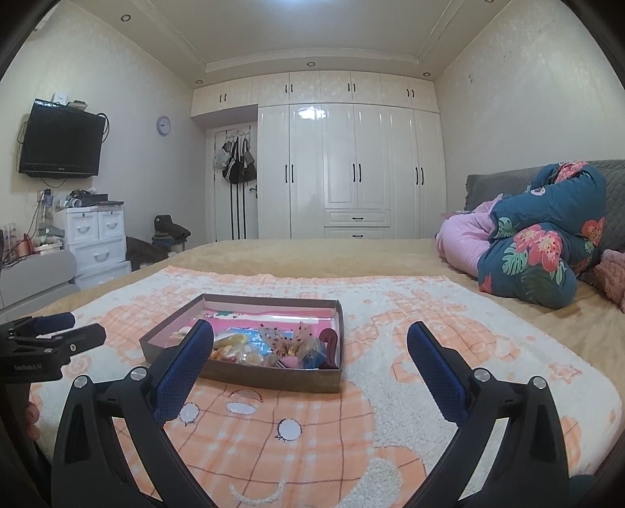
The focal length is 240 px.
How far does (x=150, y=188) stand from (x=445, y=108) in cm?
358.5

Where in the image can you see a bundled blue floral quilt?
[547, 250]

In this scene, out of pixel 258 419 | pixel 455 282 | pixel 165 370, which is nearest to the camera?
pixel 165 370

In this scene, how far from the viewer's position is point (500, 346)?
290mm

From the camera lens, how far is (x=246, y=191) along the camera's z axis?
3.282 meters

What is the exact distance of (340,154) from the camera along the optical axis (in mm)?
2639

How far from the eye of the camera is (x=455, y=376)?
6.3 cm

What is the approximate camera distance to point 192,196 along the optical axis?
2974 millimetres

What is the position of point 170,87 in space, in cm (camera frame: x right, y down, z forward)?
(-169.9, -206.4, 200.2)

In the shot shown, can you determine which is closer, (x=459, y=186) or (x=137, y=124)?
(x=137, y=124)

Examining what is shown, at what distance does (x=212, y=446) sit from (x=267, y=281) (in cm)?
55.1

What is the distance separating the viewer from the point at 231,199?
3.336 metres

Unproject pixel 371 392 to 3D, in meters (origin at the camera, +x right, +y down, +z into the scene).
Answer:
(0.074, 0.163, 0.250)

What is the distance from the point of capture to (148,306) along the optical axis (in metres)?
0.482

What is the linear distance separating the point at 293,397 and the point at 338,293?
356 millimetres

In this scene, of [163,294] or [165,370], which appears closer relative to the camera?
[165,370]

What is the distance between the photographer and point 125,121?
4.817 ft

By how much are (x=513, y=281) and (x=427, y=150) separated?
8.738ft
